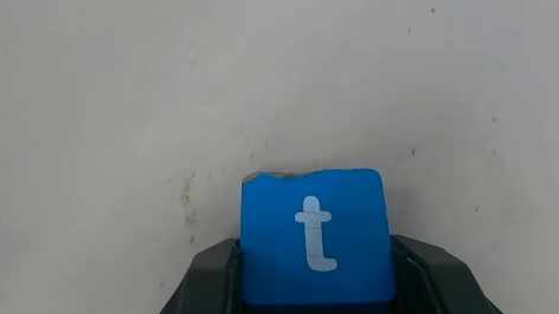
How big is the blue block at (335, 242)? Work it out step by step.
Actual size ~ 2.9 cm
Endpoints: (242, 246), (389, 240)
Size in the image = sqrt((389 - 242)**2 + (246 - 240)**2) = 147 px
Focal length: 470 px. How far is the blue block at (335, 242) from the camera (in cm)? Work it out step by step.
Depth = focal length * actual size / size in the image = 470 * 2.9 / 147 = 9.3 cm
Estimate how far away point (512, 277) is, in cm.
9.9
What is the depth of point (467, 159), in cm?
11.2
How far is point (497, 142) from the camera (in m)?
0.115
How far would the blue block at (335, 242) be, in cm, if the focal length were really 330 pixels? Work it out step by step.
Depth = focal length * actual size / size in the image = 330 * 2.9 / 147 = 6.5 cm
